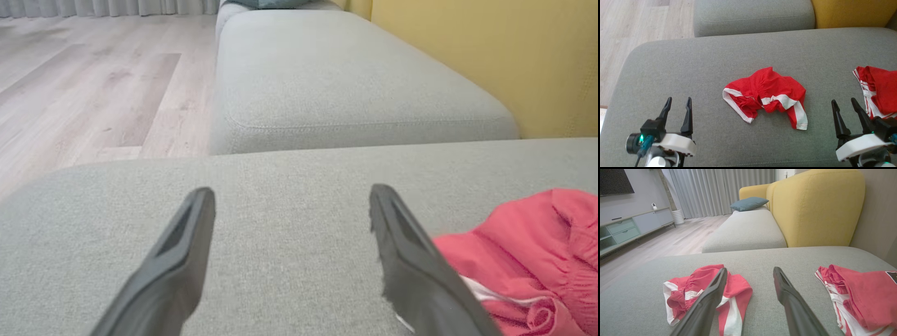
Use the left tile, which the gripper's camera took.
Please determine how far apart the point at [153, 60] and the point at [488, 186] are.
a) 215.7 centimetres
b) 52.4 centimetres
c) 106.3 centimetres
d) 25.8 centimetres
a
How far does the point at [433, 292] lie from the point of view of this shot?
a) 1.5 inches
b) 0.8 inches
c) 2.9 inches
c
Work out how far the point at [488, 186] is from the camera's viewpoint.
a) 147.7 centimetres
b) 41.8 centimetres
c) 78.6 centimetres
b
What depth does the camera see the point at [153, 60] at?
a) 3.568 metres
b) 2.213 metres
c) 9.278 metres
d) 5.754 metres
b
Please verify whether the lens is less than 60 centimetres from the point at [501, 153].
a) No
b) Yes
b
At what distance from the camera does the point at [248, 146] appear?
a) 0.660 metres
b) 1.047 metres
a
